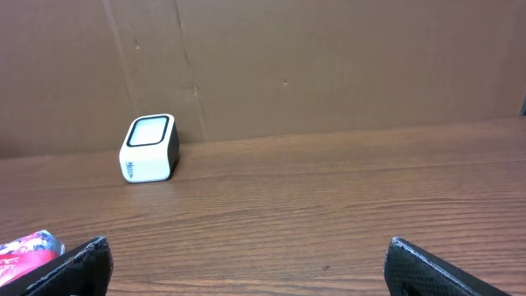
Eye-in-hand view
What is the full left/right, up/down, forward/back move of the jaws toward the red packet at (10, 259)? left: 242 millimetres, down: 152 millimetres, forward: 141 millimetres
